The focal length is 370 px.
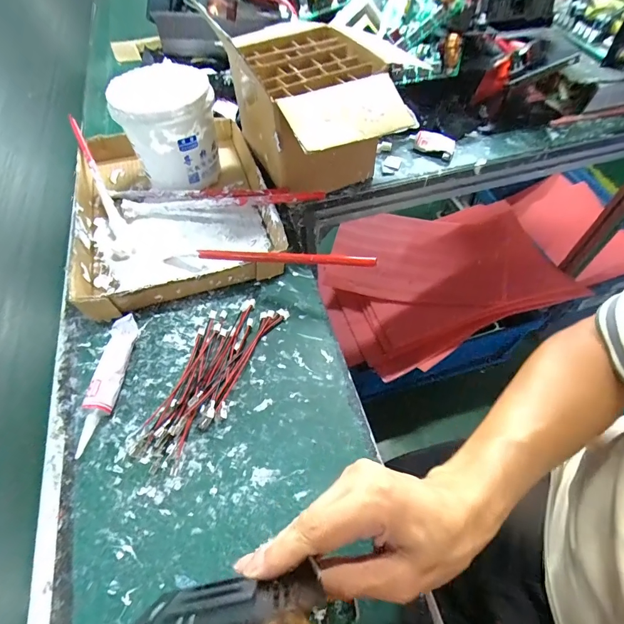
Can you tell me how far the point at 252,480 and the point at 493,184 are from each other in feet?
1.828

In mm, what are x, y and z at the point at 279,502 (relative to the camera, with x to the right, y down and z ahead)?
(-27, 159, 311)

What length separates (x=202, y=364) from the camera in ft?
1.235

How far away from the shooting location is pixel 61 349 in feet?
1.307

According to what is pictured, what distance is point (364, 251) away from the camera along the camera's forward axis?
1.095 meters

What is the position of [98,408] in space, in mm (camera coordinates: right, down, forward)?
(-193, 87, 336)

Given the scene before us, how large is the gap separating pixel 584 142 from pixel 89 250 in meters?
0.713

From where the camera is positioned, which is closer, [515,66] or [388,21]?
[515,66]

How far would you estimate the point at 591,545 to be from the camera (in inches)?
12.89

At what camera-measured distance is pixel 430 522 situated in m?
0.213

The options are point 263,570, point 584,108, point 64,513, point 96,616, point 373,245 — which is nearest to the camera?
point 263,570

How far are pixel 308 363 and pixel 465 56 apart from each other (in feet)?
1.692

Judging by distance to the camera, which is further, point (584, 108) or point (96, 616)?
point (584, 108)

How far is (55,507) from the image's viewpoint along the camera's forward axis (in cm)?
31.3

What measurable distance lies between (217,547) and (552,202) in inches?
55.95

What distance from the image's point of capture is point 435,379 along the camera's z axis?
1.117m

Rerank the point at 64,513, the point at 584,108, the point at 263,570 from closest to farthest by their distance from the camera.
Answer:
the point at 263,570 → the point at 64,513 → the point at 584,108

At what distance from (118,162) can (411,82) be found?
0.482 meters

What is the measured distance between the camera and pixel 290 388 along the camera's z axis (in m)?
0.364

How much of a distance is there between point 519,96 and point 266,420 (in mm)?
619

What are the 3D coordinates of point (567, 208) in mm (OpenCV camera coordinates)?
(877, -354, 1278)

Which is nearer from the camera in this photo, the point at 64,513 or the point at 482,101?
the point at 64,513

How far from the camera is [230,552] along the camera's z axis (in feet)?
0.949
